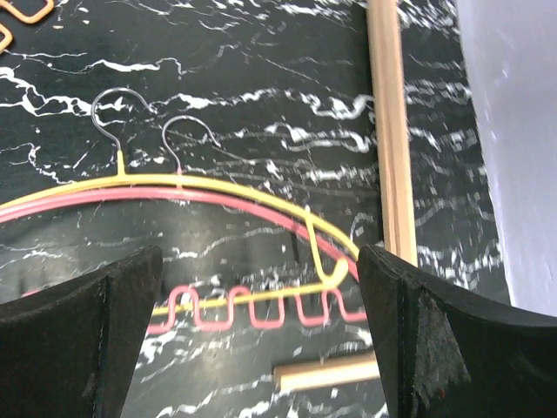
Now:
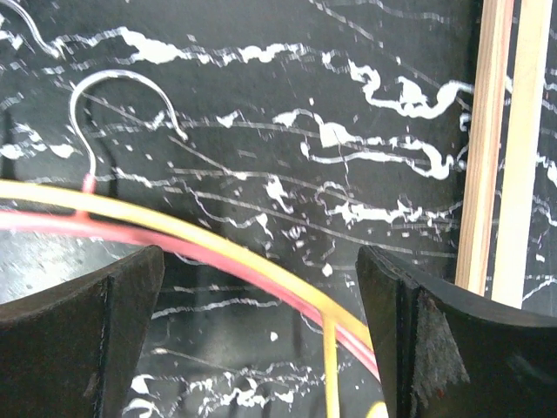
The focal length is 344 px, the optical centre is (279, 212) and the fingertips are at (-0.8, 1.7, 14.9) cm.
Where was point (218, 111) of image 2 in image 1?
[235, 129]
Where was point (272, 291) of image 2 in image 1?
[278, 223]
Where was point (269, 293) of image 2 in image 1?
[277, 224]
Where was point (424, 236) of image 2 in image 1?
[361, 186]
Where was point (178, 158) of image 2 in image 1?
[218, 157]
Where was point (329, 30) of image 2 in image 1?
[287, 78]
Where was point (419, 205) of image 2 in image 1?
[353, 166]
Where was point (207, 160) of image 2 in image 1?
[233, 156]
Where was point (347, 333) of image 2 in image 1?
[323, 240]
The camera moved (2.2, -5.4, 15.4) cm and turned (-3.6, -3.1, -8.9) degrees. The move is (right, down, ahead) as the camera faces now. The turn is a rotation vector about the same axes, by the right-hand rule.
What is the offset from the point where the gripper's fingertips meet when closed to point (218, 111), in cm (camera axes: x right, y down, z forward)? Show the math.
In image 1: (235, 129)
Lens distortion: small
Without the rotation = (235, 129) rotated by (3.6, 3.1, 8.9) degrees = (268, 102)
Disparity in x = 268 - 218 = 50 px
Pixels from centre = 268 - 279 = -11 px
Depth = (focal length · move right - pixels from centre · move ahead) / disparity = (344 · 2.2 - (-11) · 15.4) / 50 = (756.8 - (-169.4)) / 50 = 926.2 / 50 = 18.5 cm
Right of the camera = (x - centre x) · depth / focal length = (218 - 279) · 18.5 / 344 = -3.3 cm
Down from the camera = (y - centre y) · depth / focal length = (111 - 212) · 18.5 / 344 = -5.4 cm
From the fingertips = (right, down, depth) - fingertips = (-3.3, -5.4, 18.5) - (-0.8, 1.7, 14.9) = (-2.5, -7.1, 3.6) cm
Between the fingers? no
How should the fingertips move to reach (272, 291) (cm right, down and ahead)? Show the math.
In image 1: (278, 223)
Lens distortion: small
Without the rotation = (278, 223) rotated by (3.6, 3.1, 8.9) degrees = (297, 203)
Disparity in y = 203 - 291 = -88 px
Pixels from centre = 203 - 212 = -9 px
Depth = (focal length · move down - pixels from centre · move ahead) / disparity = (344 · (-5.4) - (-9) · 15.4) / (-88) = (-1857.6 - (-138.6)) / (-88) = -1719 / (-88) = 19.5 cm
Right of the camera = (x - centre x) · depth / focal length = (272 - 279) · 19.5 / 344 = -0.4 cm
Down from the camera = (y - centre y) · depth / focal length = (291 - 212) · 19.5 / 344 = 4.5 cm
From the fingertips = (right, down, depth) - fingertips = (-0.4, 4.5, 19.5) - (-0.8, 1.7, 14.9) = (0.4, 2.8, 4.6) cm
Between the fingers? no
